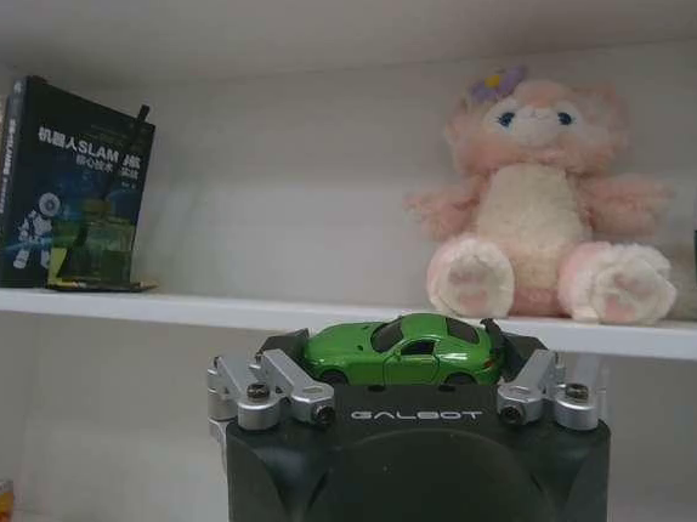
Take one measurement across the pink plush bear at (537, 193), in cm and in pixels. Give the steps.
Real span: about 20.7 cm
Edge pixels: (443, 190), (667, 199)
Span in pixels = sqrt((667 - 443)^2 + (199 - 190)^2) = 224 px
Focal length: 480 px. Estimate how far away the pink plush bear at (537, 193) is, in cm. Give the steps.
Depth = focal length * real span / span in pixels = 480 * 20.7 / 224 = 44.4 cm
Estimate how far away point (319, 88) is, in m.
0.67
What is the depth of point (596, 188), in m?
0.47
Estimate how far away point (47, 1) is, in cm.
52.7
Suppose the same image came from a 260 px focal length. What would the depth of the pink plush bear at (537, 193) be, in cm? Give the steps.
Depth = focal length * real span / span in pixels = 260 * 20.7 / 224 = 24.0 cm
